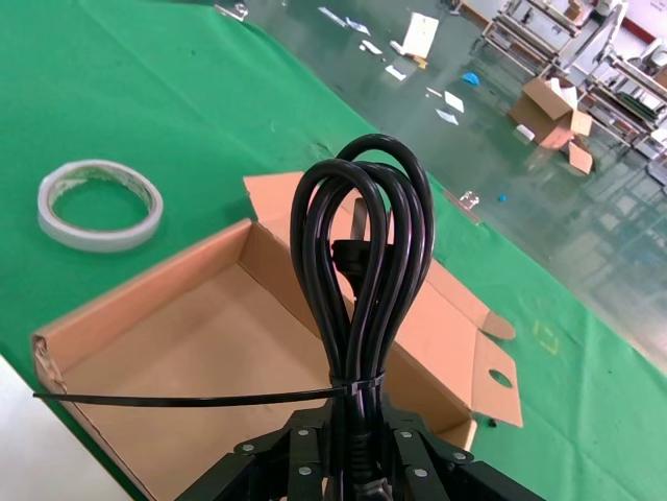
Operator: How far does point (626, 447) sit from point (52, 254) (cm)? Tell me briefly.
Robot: About 60.6 centimeters, straight-line.
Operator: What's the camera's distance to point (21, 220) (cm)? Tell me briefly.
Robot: Maybe 30.4 centimeters.
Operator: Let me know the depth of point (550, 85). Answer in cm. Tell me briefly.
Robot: 354.7 centimeters, roughly.
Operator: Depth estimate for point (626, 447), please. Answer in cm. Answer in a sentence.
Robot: It's 45.9 centimeters away.
